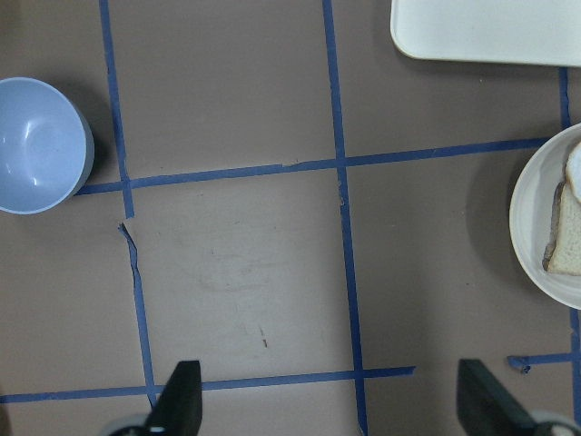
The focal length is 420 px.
1. What's the depth to the spot at [461, 330]?
[A] 27.5 cm
[B] 46.7 cm
B
2. I want to know how far the spot at [387, 401] is from the camera.
[A] 24.0 cm
[B] 47.7 cm
B
3. what is distance of the spot at [271, 383] to the camera
[A] 48.0 cm
[B] 87.8 cm
A
4. Checking: how far is the spot at [325, 87] from my camera right now?
[A] 22.6 cm
[B] 45.2 cm
[C] 32.0 cm
B
5. What's the depth of the spot at [73, 144] in this frame?
[A] 32.3 cm
[B] 46.1 cm
B
